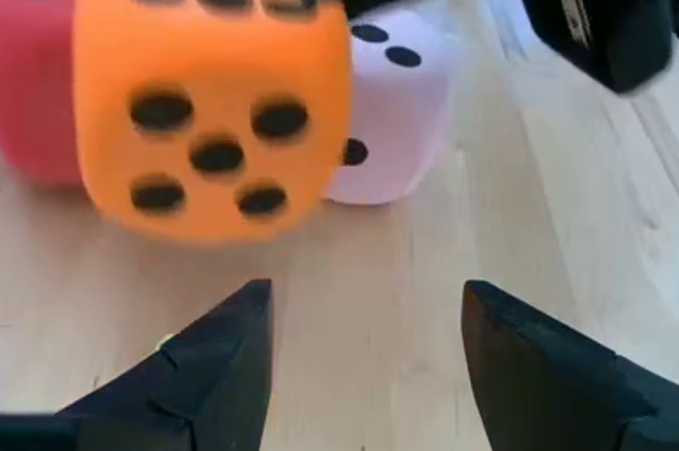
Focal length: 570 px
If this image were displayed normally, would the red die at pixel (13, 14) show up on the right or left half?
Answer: left
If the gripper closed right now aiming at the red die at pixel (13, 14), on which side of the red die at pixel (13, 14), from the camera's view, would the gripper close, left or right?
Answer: right
